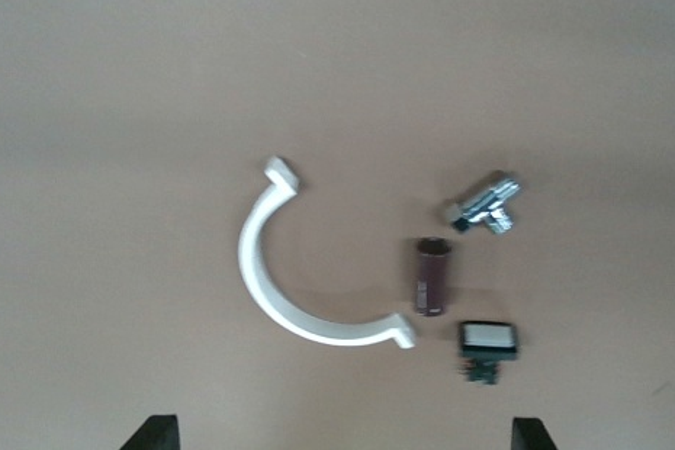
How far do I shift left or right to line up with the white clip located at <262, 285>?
left: 3.6 inches
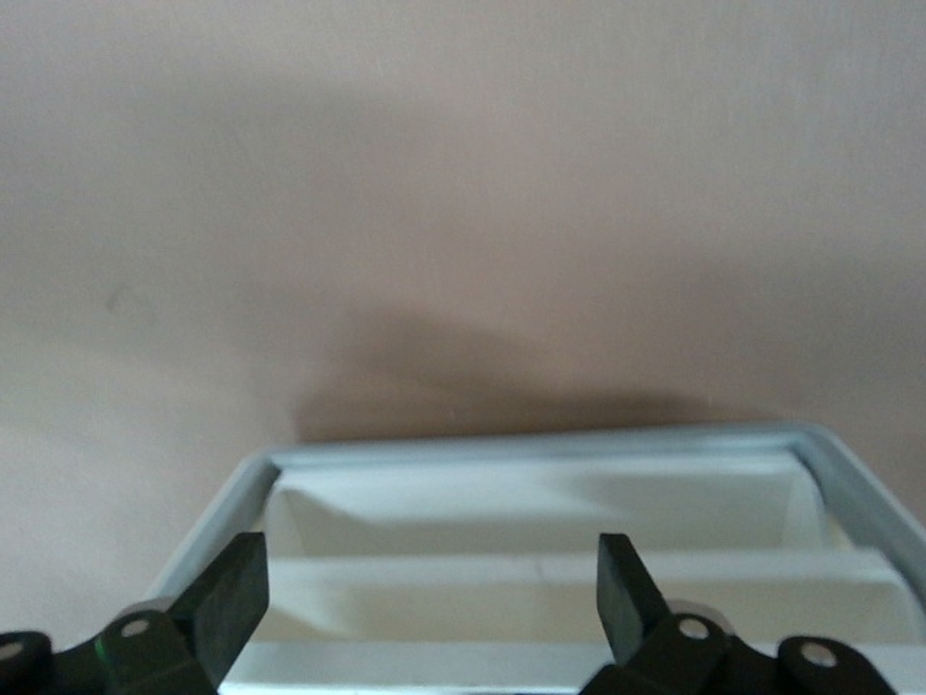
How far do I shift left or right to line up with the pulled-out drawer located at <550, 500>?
right: 2.0 inches
